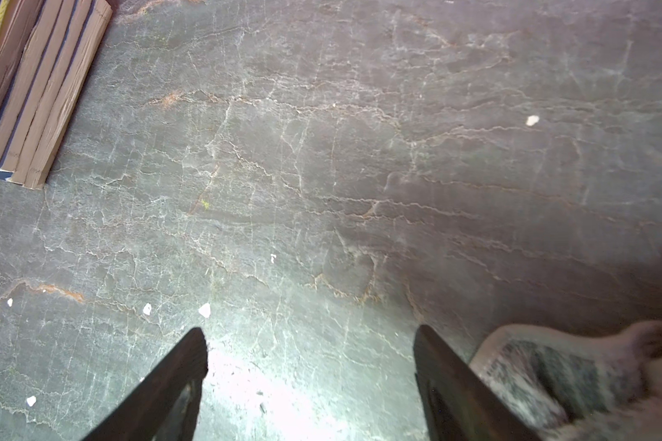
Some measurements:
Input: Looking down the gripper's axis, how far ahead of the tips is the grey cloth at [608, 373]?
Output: About 0.4 inches
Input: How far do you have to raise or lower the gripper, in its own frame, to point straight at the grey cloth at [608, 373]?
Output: Down: 1.2 inches
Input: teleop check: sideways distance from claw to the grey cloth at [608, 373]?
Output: Right: 4.9 inches
